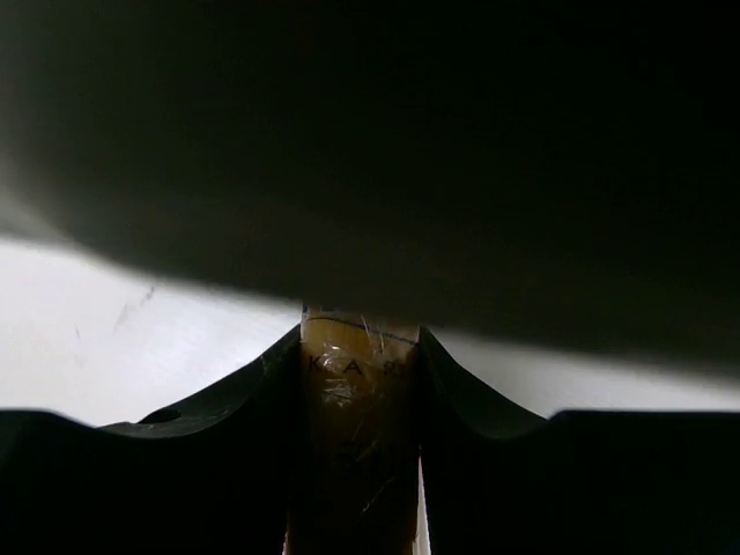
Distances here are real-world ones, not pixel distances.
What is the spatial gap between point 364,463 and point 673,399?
19.8cm

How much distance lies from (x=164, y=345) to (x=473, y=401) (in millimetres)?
226

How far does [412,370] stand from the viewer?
11.5 cm

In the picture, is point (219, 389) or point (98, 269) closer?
point (219, 389)

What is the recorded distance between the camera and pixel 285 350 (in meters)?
0.116

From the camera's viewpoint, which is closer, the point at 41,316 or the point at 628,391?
the point at 628,391

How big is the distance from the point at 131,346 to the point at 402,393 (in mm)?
212

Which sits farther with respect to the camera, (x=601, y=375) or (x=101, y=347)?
(x=101, y=347)

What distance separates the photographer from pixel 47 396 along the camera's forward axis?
271mm

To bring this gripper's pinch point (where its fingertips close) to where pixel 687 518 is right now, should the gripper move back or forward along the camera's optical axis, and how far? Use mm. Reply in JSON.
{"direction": "back", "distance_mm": 120}

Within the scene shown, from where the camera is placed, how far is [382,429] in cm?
10.7

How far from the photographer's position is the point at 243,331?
0.253 metres

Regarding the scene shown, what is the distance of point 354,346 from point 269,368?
2.1cm

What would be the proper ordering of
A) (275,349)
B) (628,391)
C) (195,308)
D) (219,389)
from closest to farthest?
(219,389) < (275,349) < (628,391) < (195,308)

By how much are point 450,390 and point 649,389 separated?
18.9 centimetres

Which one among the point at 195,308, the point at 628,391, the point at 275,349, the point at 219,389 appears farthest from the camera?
the point at 195,308

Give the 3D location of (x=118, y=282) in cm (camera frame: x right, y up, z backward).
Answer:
(-15.1, -0.5, -25.9)

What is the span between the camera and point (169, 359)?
10.21 inches

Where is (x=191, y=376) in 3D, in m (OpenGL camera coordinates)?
(-0.108, -0.059, -0.259)

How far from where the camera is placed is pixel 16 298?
26.8 centimetres

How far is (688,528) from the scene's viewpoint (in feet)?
0.095

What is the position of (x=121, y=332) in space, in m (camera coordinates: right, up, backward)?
(-0.150, -0.034, -0.262)

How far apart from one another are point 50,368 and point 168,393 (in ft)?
0.251

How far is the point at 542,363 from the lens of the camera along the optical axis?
234mm

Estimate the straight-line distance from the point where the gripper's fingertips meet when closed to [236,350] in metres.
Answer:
0.131

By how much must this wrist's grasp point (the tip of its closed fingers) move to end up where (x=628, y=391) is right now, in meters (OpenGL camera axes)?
(0.133, -0.041, -0.081)

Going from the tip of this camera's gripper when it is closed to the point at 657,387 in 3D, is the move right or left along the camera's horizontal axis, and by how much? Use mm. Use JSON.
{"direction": "right", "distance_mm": 147}
